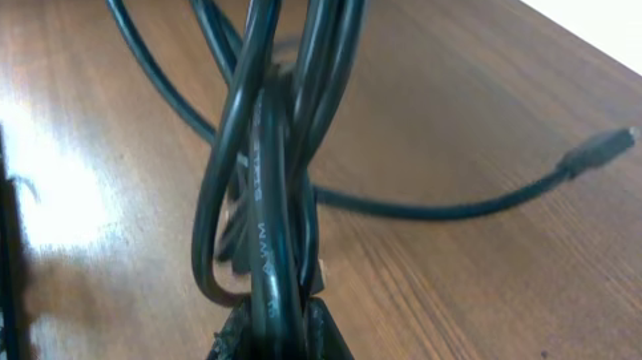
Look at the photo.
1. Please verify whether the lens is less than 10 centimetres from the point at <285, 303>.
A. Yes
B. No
A. Yes
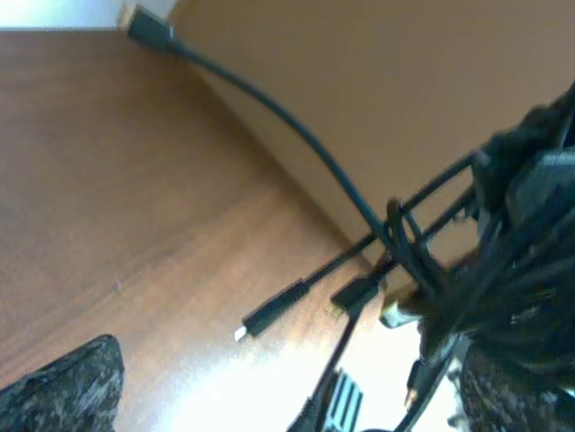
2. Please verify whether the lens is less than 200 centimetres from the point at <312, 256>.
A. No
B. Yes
B. Yes
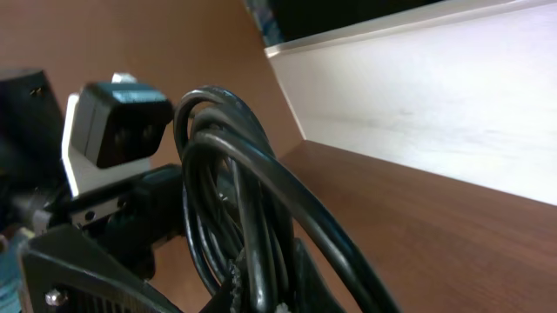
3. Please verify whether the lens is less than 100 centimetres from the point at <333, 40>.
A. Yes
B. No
A. Yes
